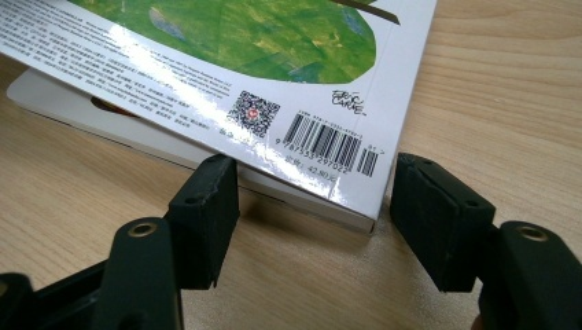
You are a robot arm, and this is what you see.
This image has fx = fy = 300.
**Question:** Looking at the picture, what's the actual width of the QR code? In inches, please.
**Answer:** 0.6 inches

**Question:** Based on this photo, what's the distance between the book at [275, 79] and the barcode at [328, 143]? In inches, please.
**Answer:** 1.3 inches

